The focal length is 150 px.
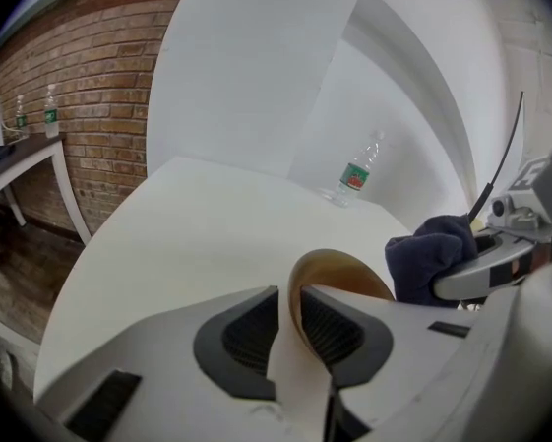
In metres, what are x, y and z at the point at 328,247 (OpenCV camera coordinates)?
(0.088, 0.046, 0.242)

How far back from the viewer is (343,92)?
405 mm

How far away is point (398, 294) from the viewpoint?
10.4 cm

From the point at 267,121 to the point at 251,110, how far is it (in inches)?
1.82

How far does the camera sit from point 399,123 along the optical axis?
19.55 inches

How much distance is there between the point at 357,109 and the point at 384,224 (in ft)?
1.508

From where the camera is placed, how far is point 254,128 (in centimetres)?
32.6

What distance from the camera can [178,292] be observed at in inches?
4.62

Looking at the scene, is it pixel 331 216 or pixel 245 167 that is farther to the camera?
pixel 245 167

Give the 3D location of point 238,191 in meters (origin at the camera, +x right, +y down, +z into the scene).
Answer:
(-0.075, -0.059, 0.290)

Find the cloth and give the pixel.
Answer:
(433, 256)

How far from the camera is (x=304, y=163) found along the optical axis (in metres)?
0.569

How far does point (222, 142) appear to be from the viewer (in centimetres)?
33.4

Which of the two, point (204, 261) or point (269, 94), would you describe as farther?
point (269, 94)

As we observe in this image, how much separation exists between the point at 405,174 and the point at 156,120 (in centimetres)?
117.5

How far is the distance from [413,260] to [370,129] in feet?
2.206

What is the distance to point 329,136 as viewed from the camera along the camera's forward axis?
0.509 metres

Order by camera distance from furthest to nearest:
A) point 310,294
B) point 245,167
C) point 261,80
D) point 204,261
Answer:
point 245,167
point 261,80
point 204,261
point 310,294
